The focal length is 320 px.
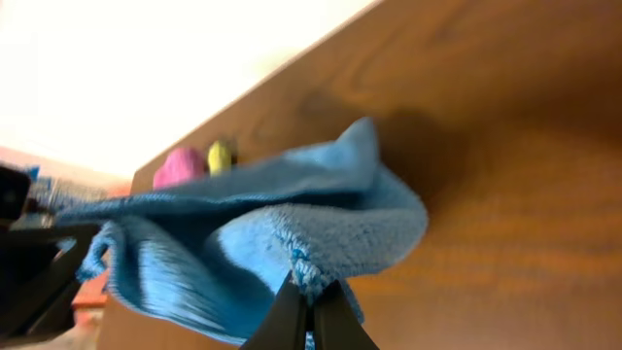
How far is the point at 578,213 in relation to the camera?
20.9 centimetres

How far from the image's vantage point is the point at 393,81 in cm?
35.0

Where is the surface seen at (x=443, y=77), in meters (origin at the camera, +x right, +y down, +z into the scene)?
(0.133, -0.094, 0.307)

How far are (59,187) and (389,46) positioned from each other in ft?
3.703

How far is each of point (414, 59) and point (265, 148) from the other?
0.816 feet

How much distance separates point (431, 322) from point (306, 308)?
228 millimetres

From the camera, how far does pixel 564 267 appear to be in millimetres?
206

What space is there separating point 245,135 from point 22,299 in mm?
383

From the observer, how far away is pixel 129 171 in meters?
1.001

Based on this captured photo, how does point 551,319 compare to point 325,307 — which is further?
point 551,319

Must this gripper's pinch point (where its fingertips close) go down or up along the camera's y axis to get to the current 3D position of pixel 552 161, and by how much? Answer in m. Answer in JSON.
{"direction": "up", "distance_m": 0.043}

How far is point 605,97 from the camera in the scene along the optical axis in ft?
0.707

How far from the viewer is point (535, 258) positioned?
0.218 meters

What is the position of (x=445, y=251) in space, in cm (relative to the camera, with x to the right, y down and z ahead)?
(11.4, 6.5, 26.1)

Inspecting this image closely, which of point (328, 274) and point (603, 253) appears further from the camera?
point (603, 253)

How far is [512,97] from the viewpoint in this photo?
10.15 inches

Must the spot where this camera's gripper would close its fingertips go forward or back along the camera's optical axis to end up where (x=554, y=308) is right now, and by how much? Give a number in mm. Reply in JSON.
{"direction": "forward", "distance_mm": 109}

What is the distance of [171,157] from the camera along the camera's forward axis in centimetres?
55.1

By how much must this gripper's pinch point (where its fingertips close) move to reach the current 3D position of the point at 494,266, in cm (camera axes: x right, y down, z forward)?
(13.9, 3.5, 13.9)

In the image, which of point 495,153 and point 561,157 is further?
point 495,153

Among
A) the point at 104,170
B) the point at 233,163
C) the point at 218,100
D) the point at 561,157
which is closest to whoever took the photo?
the point at 561,157

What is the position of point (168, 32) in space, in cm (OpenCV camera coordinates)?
(-22.4, -22.7, 50.3)

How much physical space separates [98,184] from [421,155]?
3.687 feet

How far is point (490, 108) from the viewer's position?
268 millimetres

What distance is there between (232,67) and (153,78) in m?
0.170

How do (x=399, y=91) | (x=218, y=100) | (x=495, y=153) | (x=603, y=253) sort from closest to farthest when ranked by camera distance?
(x=603, y=253), (x=495, y=153), (x=399, y=91), (x=218, y=100)

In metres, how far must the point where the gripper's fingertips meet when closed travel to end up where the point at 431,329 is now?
0.208
